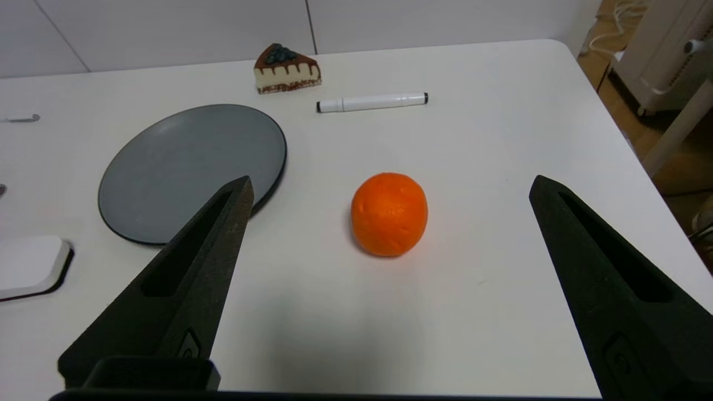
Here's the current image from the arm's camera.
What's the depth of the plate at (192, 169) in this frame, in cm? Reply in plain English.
The depth of the plate at (192, 169) is 45.1 centimetres.
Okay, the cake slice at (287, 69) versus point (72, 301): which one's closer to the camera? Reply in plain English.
Comparing the cake slice at (287, 69) and point (72, 301), the smaller distance from the camera belongs to point (72, 301).
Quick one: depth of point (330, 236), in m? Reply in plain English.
The z-distance from the camera to point (330, 236) is 0.388 metres.
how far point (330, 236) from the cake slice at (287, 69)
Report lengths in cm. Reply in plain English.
distance from point (330, 236) to the cake slice at (287, 69) is roughly 27.3 centimetres
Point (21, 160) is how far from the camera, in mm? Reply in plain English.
The camera sees point (21, 160) at a depth of 493 millimetres.
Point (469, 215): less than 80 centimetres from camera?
Yes
